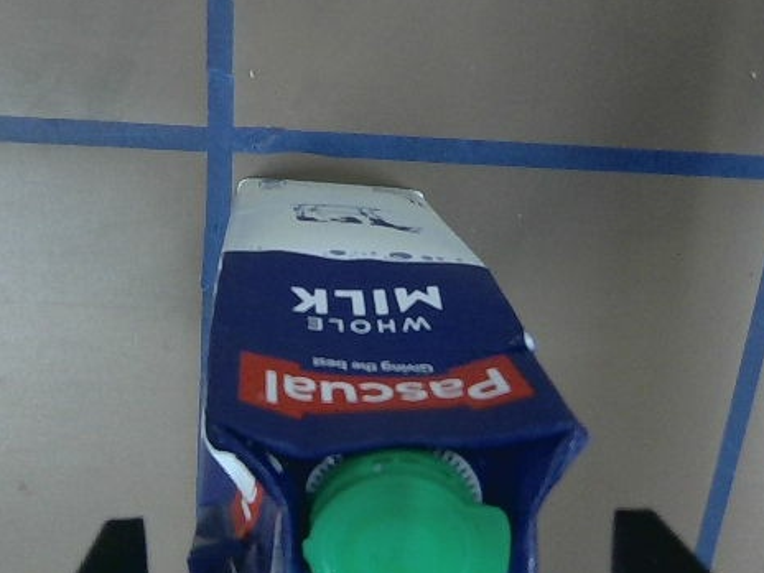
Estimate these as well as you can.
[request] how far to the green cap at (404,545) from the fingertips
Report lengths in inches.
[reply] ~1.2in
